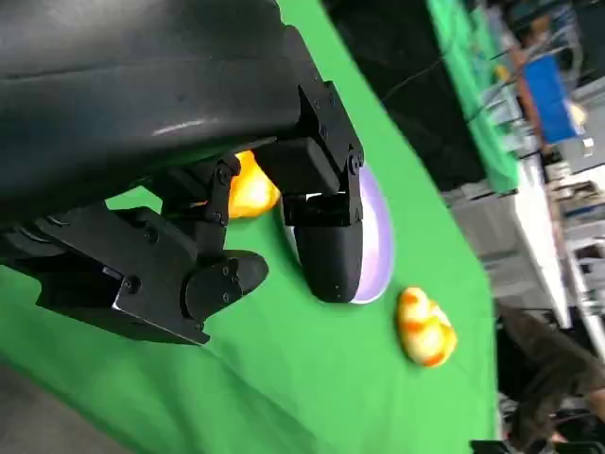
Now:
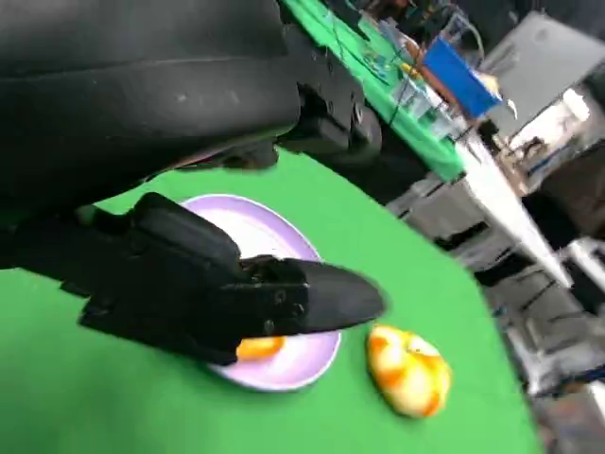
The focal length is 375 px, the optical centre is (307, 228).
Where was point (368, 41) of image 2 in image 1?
[475, 32]
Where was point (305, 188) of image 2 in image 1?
[385, 154]
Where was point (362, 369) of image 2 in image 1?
[391, 315]
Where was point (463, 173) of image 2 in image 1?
[515, 191]
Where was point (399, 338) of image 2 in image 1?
[427, 301]
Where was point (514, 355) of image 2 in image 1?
hidden
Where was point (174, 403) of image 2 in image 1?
[270, 278]
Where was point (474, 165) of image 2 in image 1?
[525, 187]
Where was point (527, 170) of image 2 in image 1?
[566, 211]
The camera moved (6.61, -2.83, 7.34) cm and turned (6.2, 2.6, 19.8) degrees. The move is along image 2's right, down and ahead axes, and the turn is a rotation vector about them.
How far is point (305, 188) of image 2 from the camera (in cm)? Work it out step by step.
In image 1: (385, 154)
Lens distortion: small
With the camera's turn undone = (385, 154) rotated by (-6.2, -2.6, -19.8) degrees = (344, 177)
Parallax in x = 344 - 305 = 39 px
Pixels from centre = 344 - 307 = 37 px
Depth = (focal length × move right - pixels from centre × move ahead) / parallax = (375 × 6.61 - 37 × 7.34) / 39 = (2478.75 - 271.58) / 39 = 2207.17 / 39 = 56.6 cm
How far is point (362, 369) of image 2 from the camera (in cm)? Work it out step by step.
In image 1: (391, 315)
Lens distortion: small
With the camera's turn undone = (391, 315) rotated by (-6.2, -2.6, -19.8) degrees = (407, 325)
Parallax in x = 407 - 362 = 45 px
Pixels from centre = 407 - 307 = 100 px
Depth = (focal length × move right - pixels from centre × move ahead) / parallax = (375 × 6.61 - 100 × 7.34) / 45 = (2478.75 - 734) / 45 = 1744.75 / 45 = 38.8 cm
